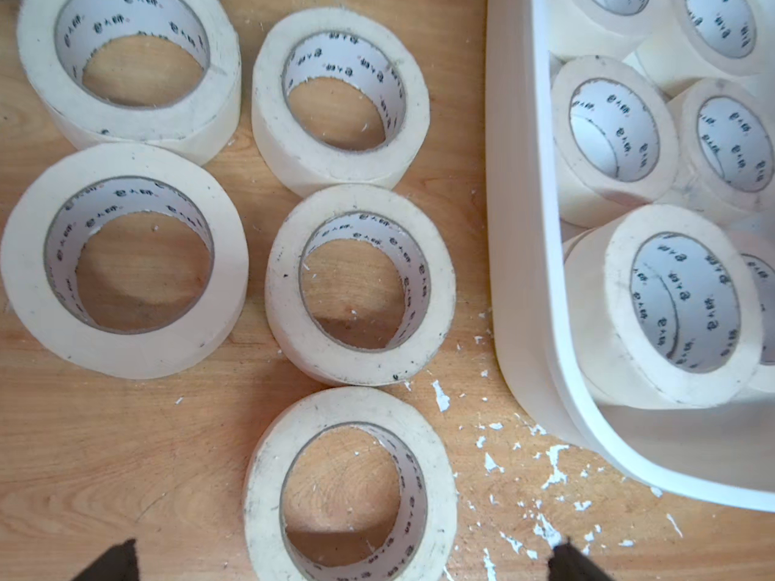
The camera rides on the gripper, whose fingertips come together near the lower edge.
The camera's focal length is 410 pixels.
(1) Looking at the image, is the cream tape roll at (76, 11) situated on the gripper's left or right? Tell me briefly.
Solution: Left, as far as I can tell.
(2) Tell me whether the jaws would still fall short of the cream tape roll at (76, 11) once pushed 100 mm along their axis.
Solution: Yes
